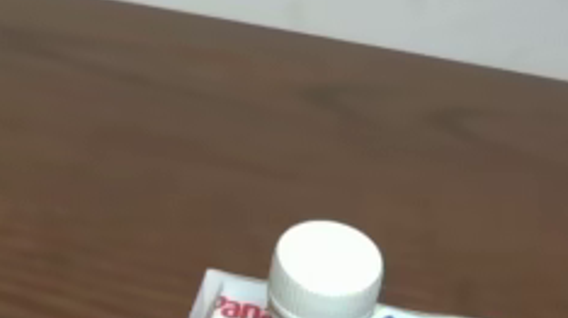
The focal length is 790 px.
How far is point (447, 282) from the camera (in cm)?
38.6
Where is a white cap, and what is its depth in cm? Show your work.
Pixel: (324, 282)
Edges: (270, 270), (376, 297)
Size in pixels = √((376 − 270)² + (297 − 270)²) = 109 px
Real size ≈ 2.9 cm
Depth = focal length × real size ÷ size in pixels = 790 × 2.9 ÷ 109 = 21.0 cm
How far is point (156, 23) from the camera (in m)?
0.604
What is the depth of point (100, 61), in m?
0.536
